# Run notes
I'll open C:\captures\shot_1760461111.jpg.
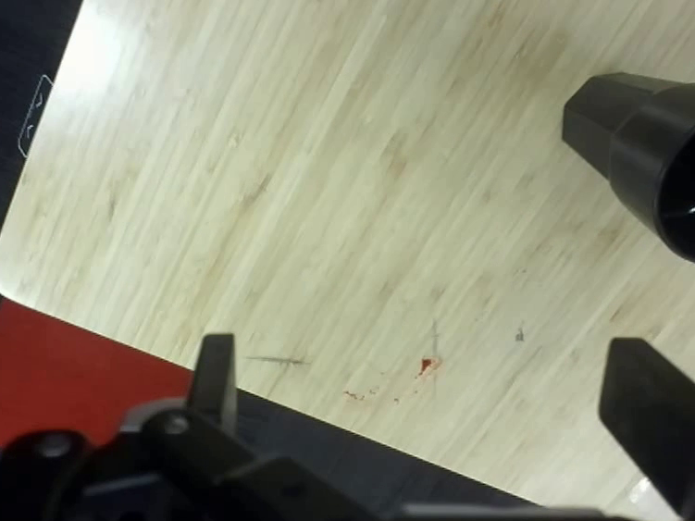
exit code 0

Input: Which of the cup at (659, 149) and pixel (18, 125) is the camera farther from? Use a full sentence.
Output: Ranking the cup at (659, 149) and pixel (18, 125) by depth, the farther comes out as pixel (18, 125).
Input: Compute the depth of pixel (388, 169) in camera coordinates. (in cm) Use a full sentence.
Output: The depth at pixel (388, 169) is 43.1 cm.
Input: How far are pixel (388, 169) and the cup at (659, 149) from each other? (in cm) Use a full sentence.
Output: From pixel (388, 169) to the cup at (659, 149) it is 16.4 cm.
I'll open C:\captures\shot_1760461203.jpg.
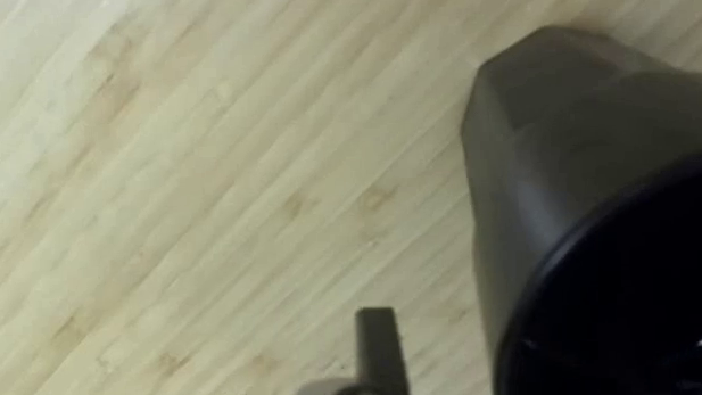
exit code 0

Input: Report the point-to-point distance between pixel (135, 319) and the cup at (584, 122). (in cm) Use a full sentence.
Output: The Euclidean distance from pixel (135, 319) to the cup at (584, 122) measures 18.6 cm.
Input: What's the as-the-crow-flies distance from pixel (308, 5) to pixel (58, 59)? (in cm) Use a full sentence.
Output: The Euclidean distance from pixel (308, 5) to pixel (58, 59) measures 7.4 cm.
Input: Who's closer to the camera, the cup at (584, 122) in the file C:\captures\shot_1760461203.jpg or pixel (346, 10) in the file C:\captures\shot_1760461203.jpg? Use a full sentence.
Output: Of the two, the cup at (584, 122) in the file C:\captures\shot_1760461203.jpg and pixel (346, 10) in the file C:\captures\shot_1760461203.jpg, the one nearest the camera is the cup at (584, 122) in the file C:\captures\shot_1760461203.jpg.
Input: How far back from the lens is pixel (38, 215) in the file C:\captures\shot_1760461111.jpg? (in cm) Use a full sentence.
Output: Pixel (38, 215) in the file C:\captures\shot_1760461111.jpg appears at a camera distance of 41.5 cm.
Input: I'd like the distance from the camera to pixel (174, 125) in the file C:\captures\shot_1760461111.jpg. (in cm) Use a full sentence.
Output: From the lens, pixel (174, 125) in the file C:\captures\shot_1760461111.jpg is about 40.2 cm away.
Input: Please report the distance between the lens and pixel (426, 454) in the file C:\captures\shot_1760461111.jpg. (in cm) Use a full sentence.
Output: The depth at pixel (426, 454) in the file C:\captures\shot_1760461111.jpg is 53.7 cm.
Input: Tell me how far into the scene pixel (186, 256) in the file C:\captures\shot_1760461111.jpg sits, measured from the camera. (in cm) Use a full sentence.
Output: Measured from the camera, pixel (186, 256) in the file C:\captures\shot_1760461111.jpg is 44.1 cm away.
